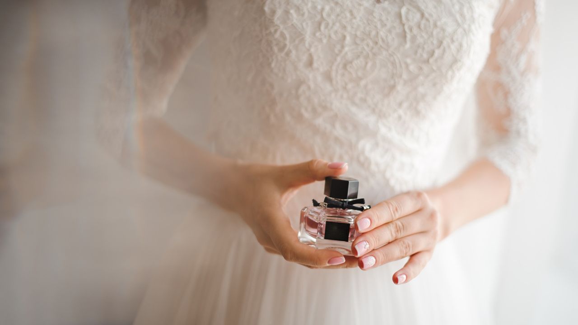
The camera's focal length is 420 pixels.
For a two-finger grasp, how wide is the perfume bottle seen at (x=333, y=217)?
Roughly 5.9 cm.
Next: overall length of the black bow on bottle seen at (x=344, y=203).
Roughly 5.9 cm.
Which object is longer along its longest side, the black bottle cap seen at (x=342, y=187) or the perfume bottle seen at (x=333, y=217)?
The perfume bottle.
How far is the black bow on bottle seen at (x=344, y=203) from where the picture was taken?
Roughly 43.8 cm.
